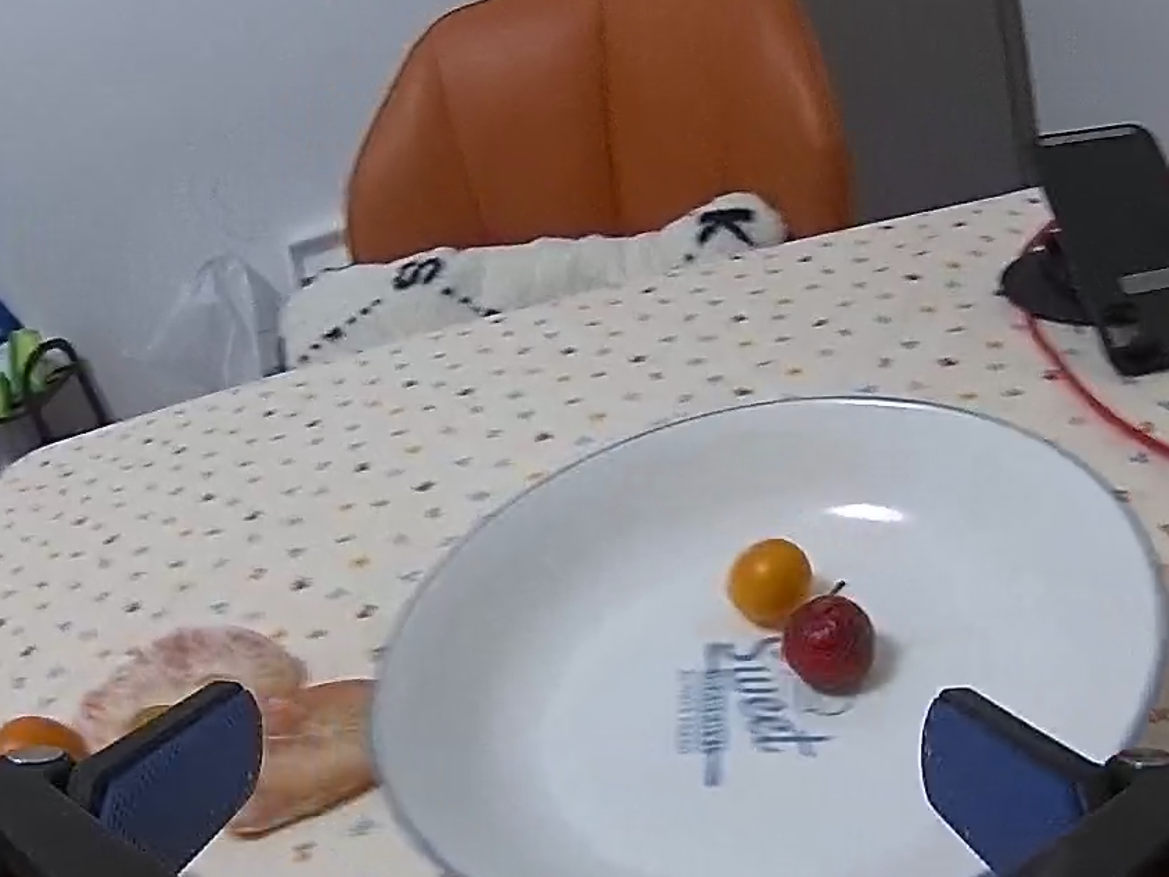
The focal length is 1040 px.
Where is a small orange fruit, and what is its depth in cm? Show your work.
Location: (766, 577)
Edge pixels: (739, 613), (800, 547)
Apparent size = √((800 − 739)² + (613 − 547)²) = 90 px
Actual size ≈ 2.5 cm
Distance from the camera = focal length × actual size / apparent size = 1040 × 2.5 / 90 = 28.9 cm
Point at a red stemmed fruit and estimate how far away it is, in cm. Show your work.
Location: (830, 642)
Edge pixels: (800, 678), (866, 613)
Apparent size = √((866 − 800)² + (678 − 613)²) = 93 px
Actual size ≈ 2.5 cm
Distance from the camera = focal length × actual size / apparent size = 1040 × 2.5 / 93 = 28.0 cm
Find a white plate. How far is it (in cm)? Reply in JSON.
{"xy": [1085, 502], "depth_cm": 25.8}
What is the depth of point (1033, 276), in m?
0.454
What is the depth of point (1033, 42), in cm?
158.2
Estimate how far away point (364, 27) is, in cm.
163.2
